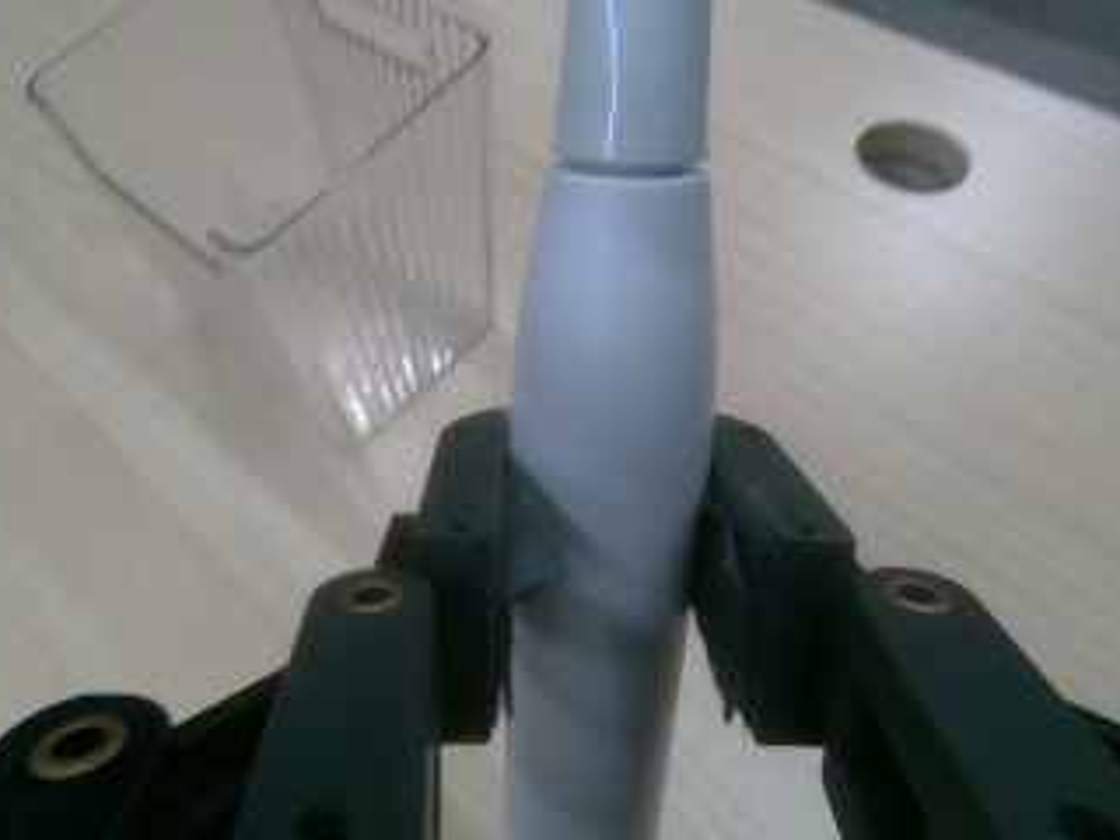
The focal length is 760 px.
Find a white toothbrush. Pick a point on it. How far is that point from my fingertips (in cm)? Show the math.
Where the fingertips would meet: pixel (587, 464), depth: about 11.2 cm
White toothbrush: pixel (610, 351), depth: about 8.0 cm
Ahead = object depth - fingertip depth = 8.0 - 11.2 = -3.2 cm
Right of the fingertips: about 0.0 cm
Down from the fingertips: about -1.4 cm
Total distance = sqrt(ahead^2 + right^2 + down^2) = sqrt((-3.2)^2 + 0.0^2 + (-1.4)^2) = 3.5 cm
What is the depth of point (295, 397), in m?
0.258
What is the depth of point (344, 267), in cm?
20.9
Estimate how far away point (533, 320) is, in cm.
8.4
